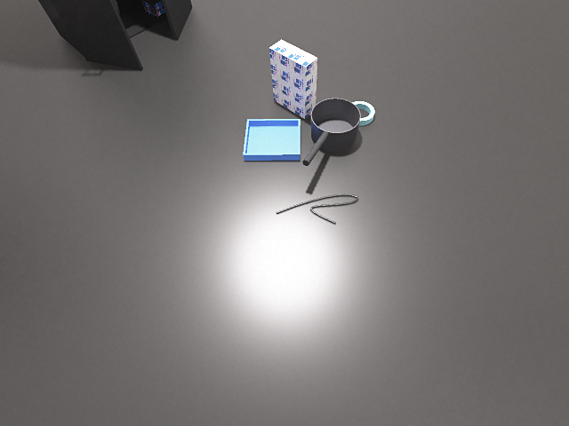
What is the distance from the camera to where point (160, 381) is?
0.856 meters

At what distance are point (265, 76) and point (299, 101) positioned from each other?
0.932 ft

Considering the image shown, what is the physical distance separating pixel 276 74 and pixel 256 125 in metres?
0.194

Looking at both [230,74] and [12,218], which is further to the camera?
[230,74]

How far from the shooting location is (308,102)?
1.252 m

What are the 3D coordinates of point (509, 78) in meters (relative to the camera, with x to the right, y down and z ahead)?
(0.901, -0.539, 1.374)

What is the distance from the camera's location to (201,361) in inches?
34.45

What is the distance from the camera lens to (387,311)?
36.24 inches

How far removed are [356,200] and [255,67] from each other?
78.7 cm

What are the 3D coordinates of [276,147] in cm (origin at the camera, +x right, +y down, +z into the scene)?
(-3.0, -23.5, 123.4)

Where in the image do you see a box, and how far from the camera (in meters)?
[293,77], 1.189 meters

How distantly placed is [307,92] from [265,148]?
0.244m

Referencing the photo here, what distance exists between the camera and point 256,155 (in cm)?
118.9

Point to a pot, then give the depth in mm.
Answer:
(332,122), 1287 mm

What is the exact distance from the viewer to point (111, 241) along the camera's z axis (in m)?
1.067

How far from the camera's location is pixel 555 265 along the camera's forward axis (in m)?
0.965

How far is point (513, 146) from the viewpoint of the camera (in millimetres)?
1193

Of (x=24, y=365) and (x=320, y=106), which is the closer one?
(x=24, y=365)

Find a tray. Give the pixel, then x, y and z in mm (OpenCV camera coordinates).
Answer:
(272, 139), at (-44, -268, 1255)

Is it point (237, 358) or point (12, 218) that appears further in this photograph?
point (12, 218)
